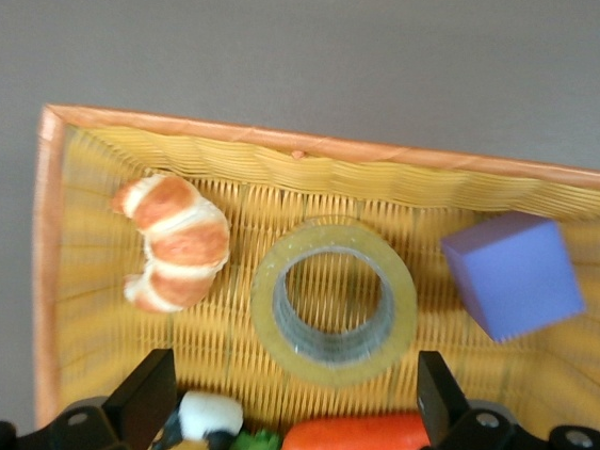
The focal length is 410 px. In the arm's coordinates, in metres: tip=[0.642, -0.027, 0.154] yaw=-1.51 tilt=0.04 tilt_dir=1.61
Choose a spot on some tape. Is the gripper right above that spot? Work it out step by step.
Tape: at (335, 302)
Going straight down, the gripper lands at: (316, 280)
Offset right in the image ≈ 0.015 m
Offset up in the image ≈ -0.019 m
Image right, in the arm's axes = (cos(yaw), sin(yaw)) = (cos(-1.51), sin(-1.51)) = (0.061, -0.998)
Image up, in the arm's axes = (-sin(yaw), cos(yaw)) = (0.998, 0.061)
Move = offset right × image right + offset up × image up = 0.015 × (0.061, -0.998) + (-0.019) × (0.998, 0.061) = (-0.018, -0.016) m
Goal = tip + move = (0.642, -0.027) + (-0.018, -0.016) = (0.624, -0.043) m
Distance to move = √((-0.018)² + (-0.016)²) = 0.024 m
Lined up (within 0.02 m)? 0.024 ≥ 0.02, so no
